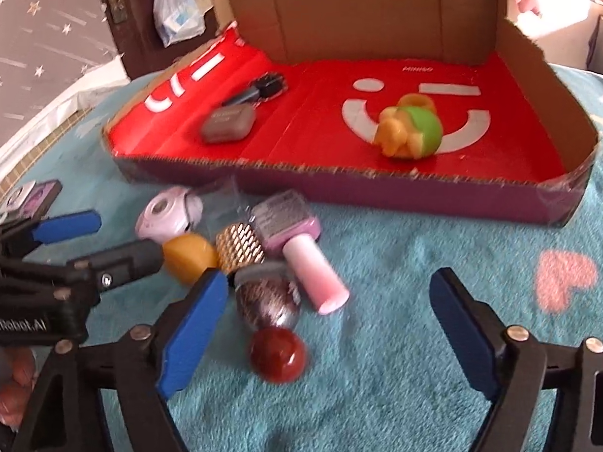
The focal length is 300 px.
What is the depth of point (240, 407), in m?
0.109
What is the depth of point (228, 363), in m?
0.126
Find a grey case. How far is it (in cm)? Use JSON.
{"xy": [228, 124], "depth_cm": 25.7}
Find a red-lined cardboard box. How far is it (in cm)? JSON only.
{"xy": [423, 195], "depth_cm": 15.6}
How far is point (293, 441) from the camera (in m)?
0.096
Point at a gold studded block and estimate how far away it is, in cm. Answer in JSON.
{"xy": [240, 241], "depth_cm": 15.7}
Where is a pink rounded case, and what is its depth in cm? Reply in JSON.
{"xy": [169, 217], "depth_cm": 17.7}
